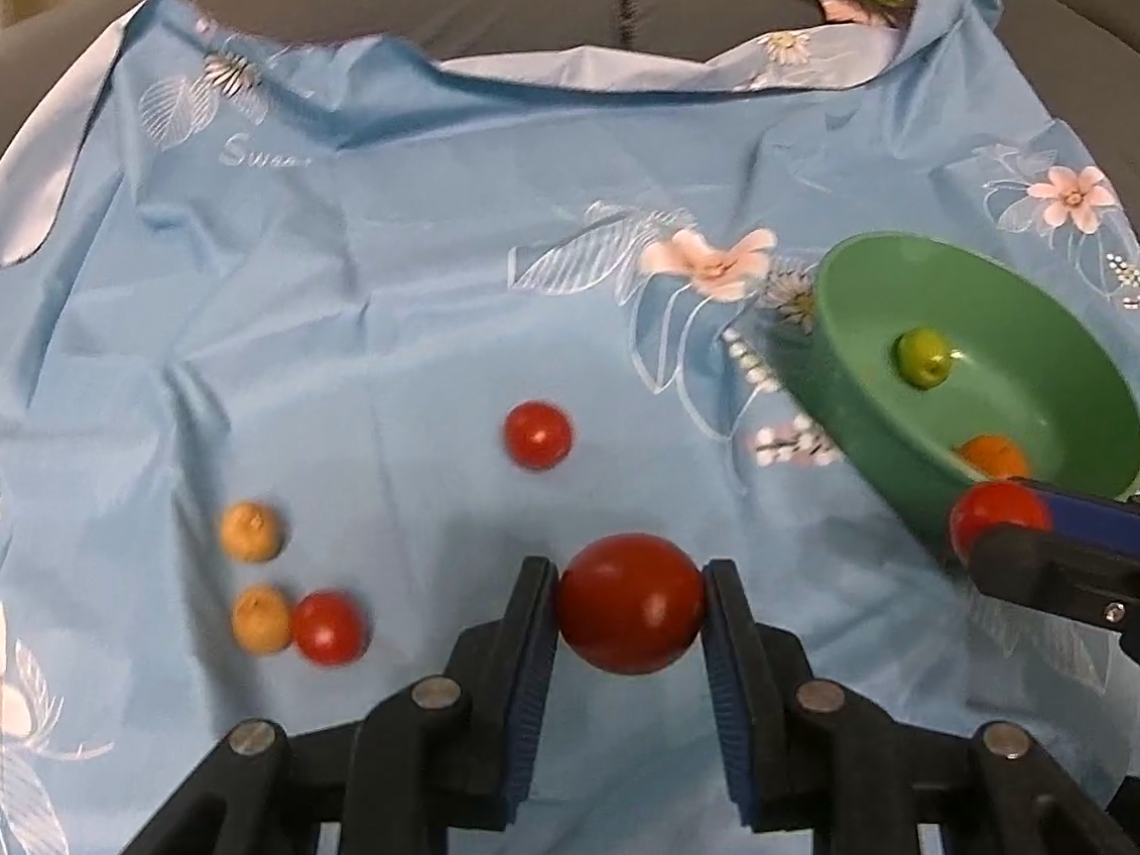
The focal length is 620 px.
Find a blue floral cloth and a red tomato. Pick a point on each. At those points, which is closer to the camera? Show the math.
Blue floral cloth: at (290, 279), depth ≈ 30.3 cm
Red tomato: at (632, 593), depth ≈ 10.5 cm
Compare the depths: 10.5 < 30.3
Closer to the camera: red tomato
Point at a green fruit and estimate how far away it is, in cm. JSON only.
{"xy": [923, 357], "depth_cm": 34.2}
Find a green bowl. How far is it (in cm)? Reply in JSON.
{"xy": [1029, 375], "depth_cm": 34.2}
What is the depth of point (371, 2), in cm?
42.4
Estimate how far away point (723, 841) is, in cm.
15.9
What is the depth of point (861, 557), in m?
0.24
